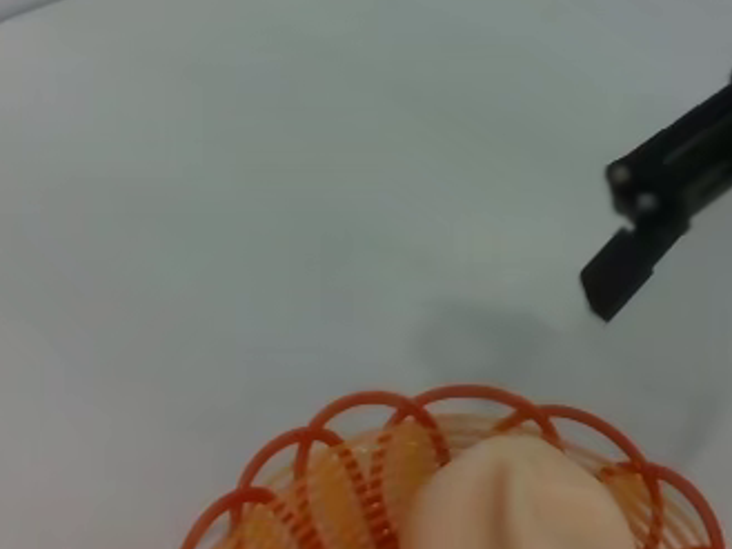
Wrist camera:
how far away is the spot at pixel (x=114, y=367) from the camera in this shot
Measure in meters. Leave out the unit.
0.431
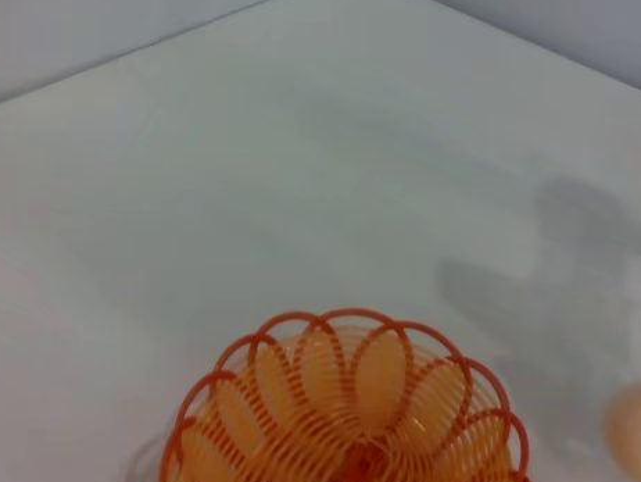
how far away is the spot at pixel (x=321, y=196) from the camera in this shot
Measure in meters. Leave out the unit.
0.555
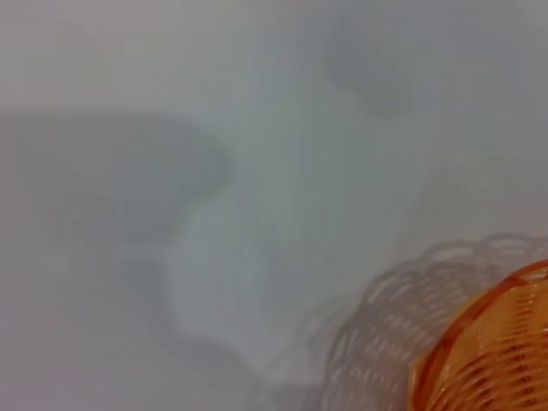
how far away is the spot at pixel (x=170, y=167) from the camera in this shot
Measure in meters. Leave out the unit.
0.207
